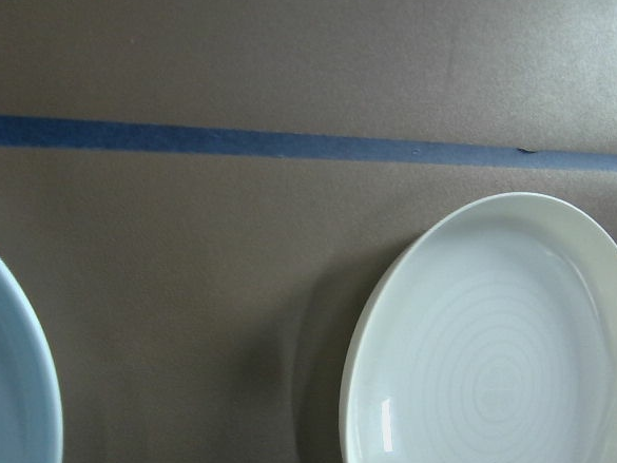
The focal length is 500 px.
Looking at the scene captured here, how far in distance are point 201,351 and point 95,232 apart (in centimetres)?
5.7

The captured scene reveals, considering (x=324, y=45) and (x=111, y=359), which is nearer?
(x=111, y=359)

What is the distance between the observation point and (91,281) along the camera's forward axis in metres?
0.17

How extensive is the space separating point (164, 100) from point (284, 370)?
0.11 meters

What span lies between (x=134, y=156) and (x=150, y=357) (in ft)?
0.23

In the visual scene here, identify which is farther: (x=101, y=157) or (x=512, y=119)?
(x=512, y=119)

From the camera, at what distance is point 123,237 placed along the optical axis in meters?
0.17

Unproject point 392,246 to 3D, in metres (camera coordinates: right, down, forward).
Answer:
(0.037, 0.007, 0.219)

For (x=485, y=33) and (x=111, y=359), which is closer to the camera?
(x=111, y=359)

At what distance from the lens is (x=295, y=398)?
7.72 inches

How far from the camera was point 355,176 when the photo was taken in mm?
213

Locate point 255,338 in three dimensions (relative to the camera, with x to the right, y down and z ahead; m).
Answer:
(-0.020, 0.041, 0.191)

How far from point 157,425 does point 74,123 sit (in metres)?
0.11

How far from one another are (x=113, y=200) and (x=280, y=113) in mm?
73

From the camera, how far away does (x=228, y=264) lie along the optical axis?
0.618ft

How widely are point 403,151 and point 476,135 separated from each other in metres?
0.04

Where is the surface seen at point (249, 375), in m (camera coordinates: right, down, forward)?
(-0.023, 0.055, 0.189)

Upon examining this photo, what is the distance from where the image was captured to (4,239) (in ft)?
0.52

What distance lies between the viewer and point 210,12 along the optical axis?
0.19 meters

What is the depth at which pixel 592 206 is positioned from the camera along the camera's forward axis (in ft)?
0.89

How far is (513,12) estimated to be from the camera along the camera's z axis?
256 mm
